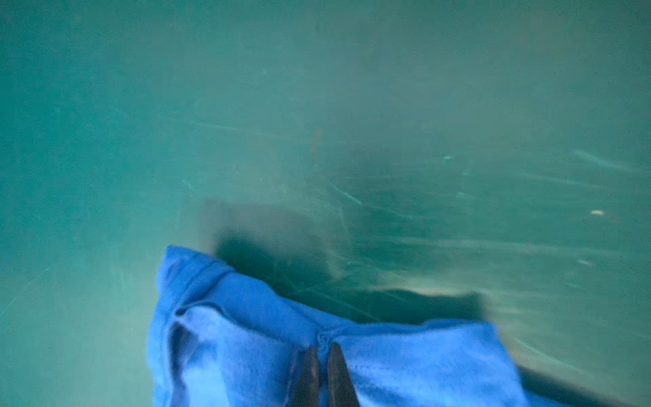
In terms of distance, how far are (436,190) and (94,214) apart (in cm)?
20.4

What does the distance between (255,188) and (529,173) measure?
11.5 centimetres

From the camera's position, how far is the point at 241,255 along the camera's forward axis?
0.12 m

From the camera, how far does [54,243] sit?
0.536 ft

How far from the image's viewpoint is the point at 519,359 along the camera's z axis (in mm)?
94

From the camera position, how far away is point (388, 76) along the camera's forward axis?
93mm

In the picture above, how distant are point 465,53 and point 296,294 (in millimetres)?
121

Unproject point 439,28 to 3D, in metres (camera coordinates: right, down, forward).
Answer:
(0.044, -0.063, 0.086)

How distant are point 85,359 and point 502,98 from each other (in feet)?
0.98

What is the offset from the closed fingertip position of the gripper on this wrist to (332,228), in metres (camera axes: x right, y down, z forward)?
(0.005, -0.042, 0.013)

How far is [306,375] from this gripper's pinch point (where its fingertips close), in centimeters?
2.2

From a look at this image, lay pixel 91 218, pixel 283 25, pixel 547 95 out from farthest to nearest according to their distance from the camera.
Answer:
pixel 91 218 > pixel 283 25 > pixel 547 95

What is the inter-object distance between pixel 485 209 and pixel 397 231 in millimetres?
34

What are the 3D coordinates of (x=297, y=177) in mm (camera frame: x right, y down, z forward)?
(-13, -13, 109)

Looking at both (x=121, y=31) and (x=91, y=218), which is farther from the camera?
(x=91, y=218)

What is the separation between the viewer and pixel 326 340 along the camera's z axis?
9.2cm

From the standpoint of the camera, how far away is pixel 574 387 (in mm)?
90

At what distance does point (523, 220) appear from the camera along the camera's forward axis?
8.7cm

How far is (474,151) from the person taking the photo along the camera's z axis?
8.8 centimetres

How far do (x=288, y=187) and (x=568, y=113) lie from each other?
0.359ft

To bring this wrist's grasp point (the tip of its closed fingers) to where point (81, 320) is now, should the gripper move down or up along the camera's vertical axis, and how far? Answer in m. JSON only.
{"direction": "down", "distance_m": 0.027}

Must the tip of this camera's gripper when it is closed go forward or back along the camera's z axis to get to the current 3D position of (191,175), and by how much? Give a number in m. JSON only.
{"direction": "forward", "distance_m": 0.030}

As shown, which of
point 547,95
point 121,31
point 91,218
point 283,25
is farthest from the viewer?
point 91,218

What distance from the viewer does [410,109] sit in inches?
3.63

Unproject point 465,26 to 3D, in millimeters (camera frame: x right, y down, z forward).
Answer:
(52, -62, 84)

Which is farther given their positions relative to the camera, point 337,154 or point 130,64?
point 130,64

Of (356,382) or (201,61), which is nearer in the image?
(356,382)
